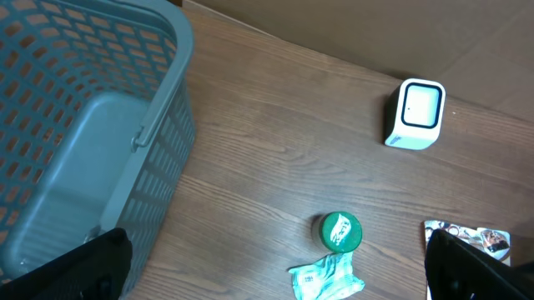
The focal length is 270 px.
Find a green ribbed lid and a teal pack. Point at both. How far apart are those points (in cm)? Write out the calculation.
Green ribbed lid: at (340, 228), depth ≈ 43.5 cm
Teal pack: at (325, 280), depth ≈ 46.7 cm
Offset across the image ≈ 10.1 cm
Depth offset = 46.7 − 43.5 = 3.2 cm
Straight-line distance = √(offset across the image² + depth offset²) = √(10.1² + 3.2²) = 10.6 cm
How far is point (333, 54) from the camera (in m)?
0.635
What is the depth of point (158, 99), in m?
0.278
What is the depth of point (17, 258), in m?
0.457
